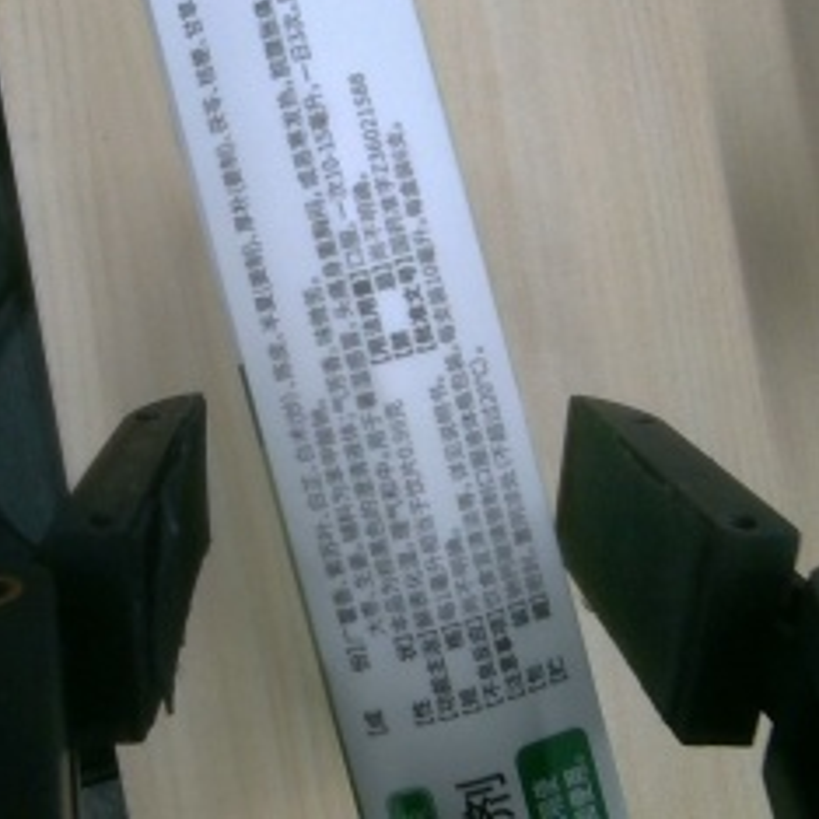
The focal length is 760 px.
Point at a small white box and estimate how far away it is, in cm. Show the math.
Position in the image: (369, 400)
Opposite edges: (261, 431), (508, 365)
Apparent size = sqrt((508 - 261)^2 + (431 - 365)^2) = 256 px
True size: about 2.7 cm
Distance = focal length * true size / apparent size = 760 * 2.7 / 256 = 8.0 cm
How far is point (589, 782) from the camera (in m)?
0.081
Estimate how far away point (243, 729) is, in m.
0.172
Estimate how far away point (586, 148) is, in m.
0.173
